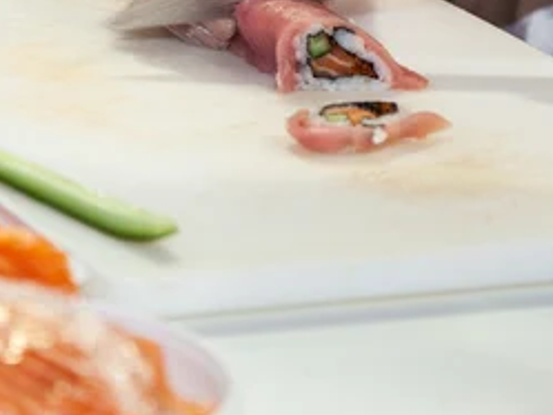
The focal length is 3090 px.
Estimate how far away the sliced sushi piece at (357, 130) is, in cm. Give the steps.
Edge pixels: (287, 131), (447, 121)
Actual size ≈ 5.9 cm
Size in the image = √((447 - 287)² + (131 - 121)²) = 160 px
Distance = focal length · actual size / size in the image = 3090 · 5.9 / 160 = 113.9 cm
